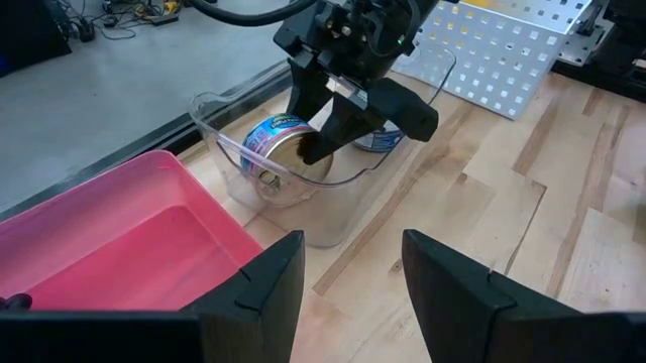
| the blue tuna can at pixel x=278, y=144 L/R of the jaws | Left |
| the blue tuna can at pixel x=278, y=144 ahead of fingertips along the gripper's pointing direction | 180 millimeters |
